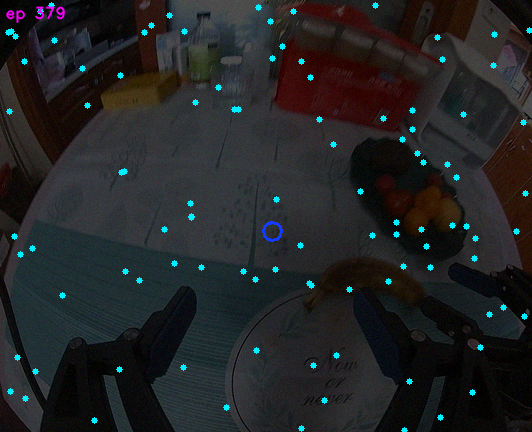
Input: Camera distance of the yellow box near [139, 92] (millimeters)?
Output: It's 373 millimeters away.
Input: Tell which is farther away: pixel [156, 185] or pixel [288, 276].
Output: Pixel [156, 185] lies farther out.
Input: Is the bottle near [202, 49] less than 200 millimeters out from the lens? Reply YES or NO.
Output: NO.
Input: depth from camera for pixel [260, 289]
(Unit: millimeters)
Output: Approximately 216 millimeters.
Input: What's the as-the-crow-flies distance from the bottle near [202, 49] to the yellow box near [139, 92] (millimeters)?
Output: Roughly 167 millimeters in a straight line.
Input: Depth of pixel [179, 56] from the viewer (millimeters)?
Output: Estimated at 393 millimeters.
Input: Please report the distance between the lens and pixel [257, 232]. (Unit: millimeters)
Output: The camera is 252 millimeters from pixel [257, 232].
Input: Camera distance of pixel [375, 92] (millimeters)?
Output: That's 331 millimeters.
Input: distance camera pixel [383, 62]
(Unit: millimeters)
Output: 277 millimeters.
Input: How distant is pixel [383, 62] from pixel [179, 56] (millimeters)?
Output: 441 millimeters or so.
